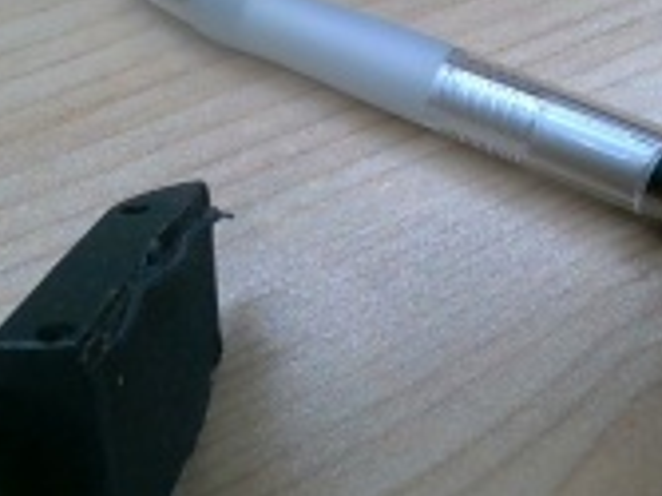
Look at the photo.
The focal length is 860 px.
* **depth of the point at (414, 494):** 100 mm.
* **range to the point at (148, 454):** 76 mm.
* **camera-to-point at (212, 136) distance:** 124 mm.
* **the point at (525, 347) distance from lens:** 107 mm.
* **distance from camera to the point at (410, 406):** 105 mm.
* **range to the point at (620, 132):** 109 mm.
* **the point at (243, 271) distance from lens:** 115 mm.
* **point-to-point distance the point at (212, 136)–the point at (414, 494):** 57 mm.
